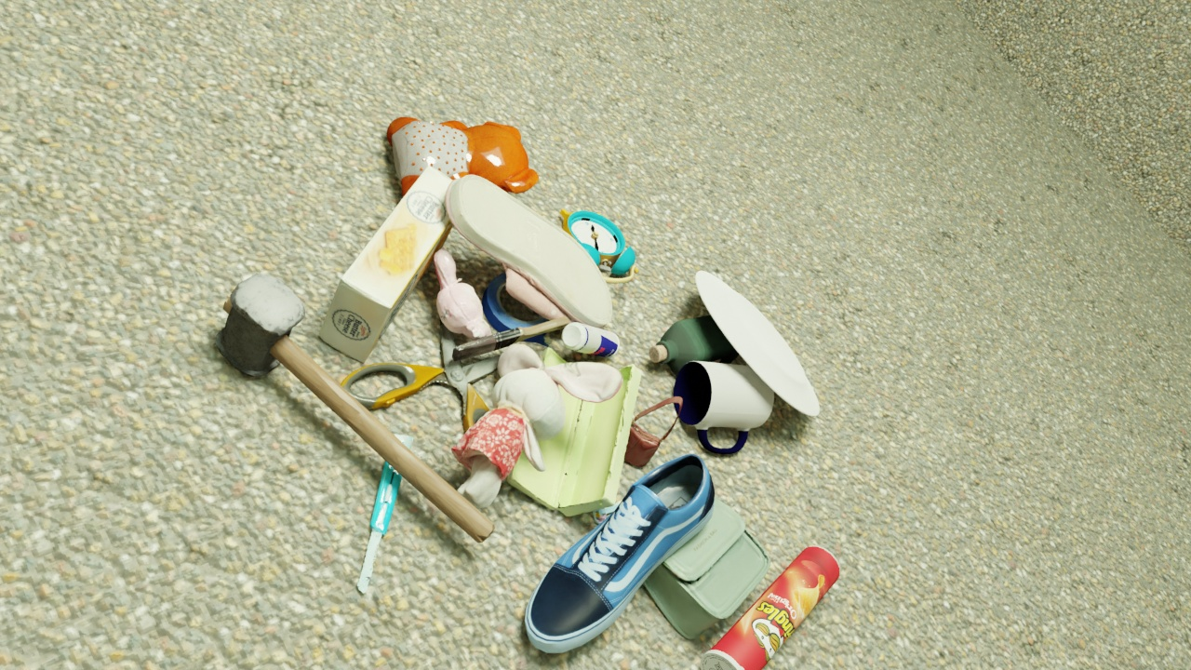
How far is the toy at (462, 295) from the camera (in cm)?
94.5
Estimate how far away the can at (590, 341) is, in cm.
100.7
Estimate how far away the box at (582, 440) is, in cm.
93.9
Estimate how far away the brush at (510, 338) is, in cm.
94.7
